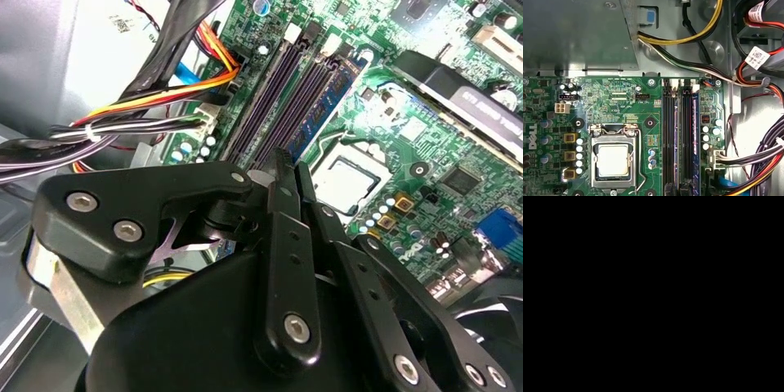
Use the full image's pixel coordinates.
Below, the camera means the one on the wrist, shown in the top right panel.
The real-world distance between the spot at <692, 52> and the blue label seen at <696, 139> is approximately ten centimetres.
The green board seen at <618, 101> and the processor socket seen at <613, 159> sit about six centimetres from each other.
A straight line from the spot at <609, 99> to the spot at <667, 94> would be six centimetres long.
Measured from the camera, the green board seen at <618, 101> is twenty-three centimetres away.
